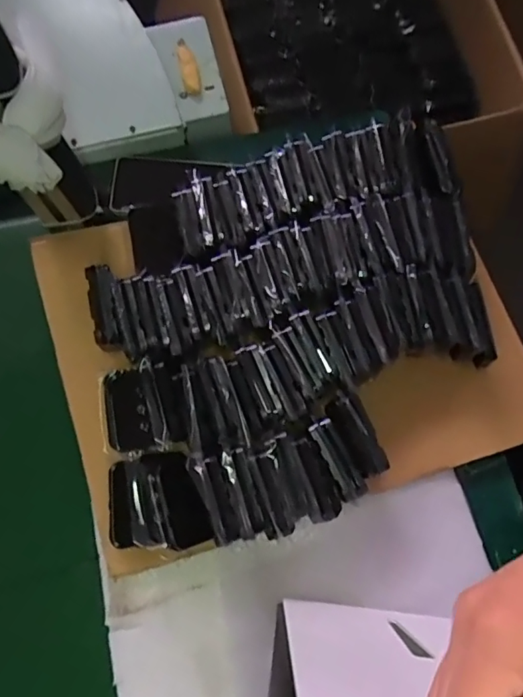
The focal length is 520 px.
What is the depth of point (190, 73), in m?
0.660
